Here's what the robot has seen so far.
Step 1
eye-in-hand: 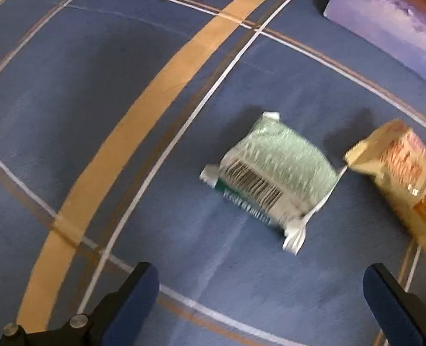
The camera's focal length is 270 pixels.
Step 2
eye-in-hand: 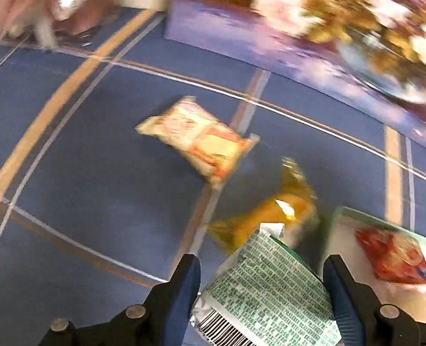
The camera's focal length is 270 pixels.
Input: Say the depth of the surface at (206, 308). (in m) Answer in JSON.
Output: {"result_m": 0.089}
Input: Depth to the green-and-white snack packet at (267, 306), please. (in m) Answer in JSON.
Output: {"result_m": 0.088}
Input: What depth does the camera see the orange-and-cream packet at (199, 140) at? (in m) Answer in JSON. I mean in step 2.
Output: {"result_m": 0.243}
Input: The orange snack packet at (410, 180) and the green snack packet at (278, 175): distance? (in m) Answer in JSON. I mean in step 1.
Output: {"result_m": 0.092}
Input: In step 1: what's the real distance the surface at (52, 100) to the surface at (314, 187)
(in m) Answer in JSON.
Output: {"result_m": 0.212}
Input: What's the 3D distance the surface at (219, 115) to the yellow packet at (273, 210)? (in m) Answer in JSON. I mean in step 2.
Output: {"result_m": 0.143}
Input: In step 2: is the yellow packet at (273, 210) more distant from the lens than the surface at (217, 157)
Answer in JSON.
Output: {"result": false}
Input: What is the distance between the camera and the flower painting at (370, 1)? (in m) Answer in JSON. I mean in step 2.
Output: {"result_m": 0.226}
